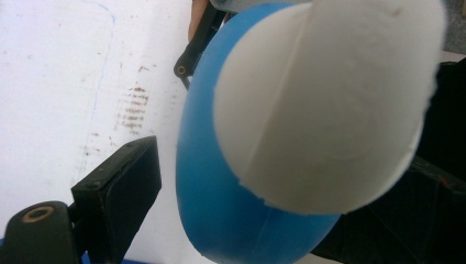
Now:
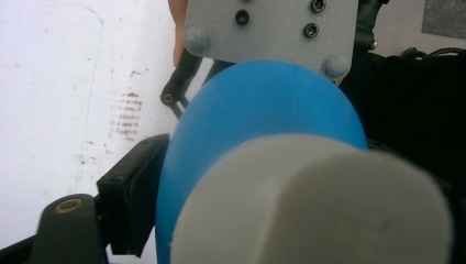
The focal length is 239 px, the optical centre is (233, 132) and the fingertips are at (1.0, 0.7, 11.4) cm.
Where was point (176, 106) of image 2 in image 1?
[187, 80]
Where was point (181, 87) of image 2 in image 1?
[194, 61]
